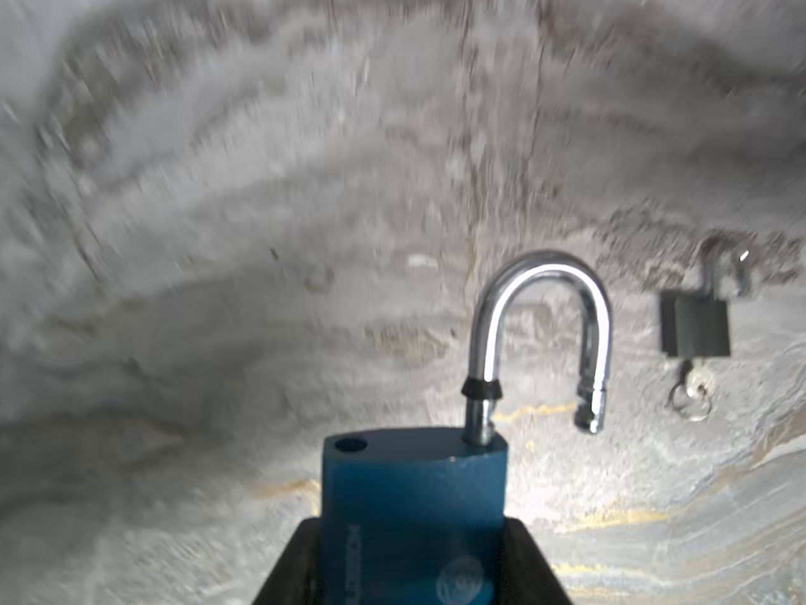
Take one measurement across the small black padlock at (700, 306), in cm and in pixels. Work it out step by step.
Physical span ≈ 6.9 cm
Opposite edges: (684, 359), (722, 238)
Apparent span = √((722 − 684)² + (359 − 238)²) = 127 px
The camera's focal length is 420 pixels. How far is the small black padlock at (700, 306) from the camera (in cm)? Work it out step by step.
Distance = focal length × physical span ÷ apparent span = 420 × 6.9 ÷ 127 = 22.8 cm
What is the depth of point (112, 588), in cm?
18.3
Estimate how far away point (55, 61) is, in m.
0.198
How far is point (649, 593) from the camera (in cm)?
20.8
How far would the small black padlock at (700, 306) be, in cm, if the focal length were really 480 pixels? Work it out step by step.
Distance = focal length × physical span ÷ apparent span = 480 × 6.9 ÷ 127 = 26.1 cm
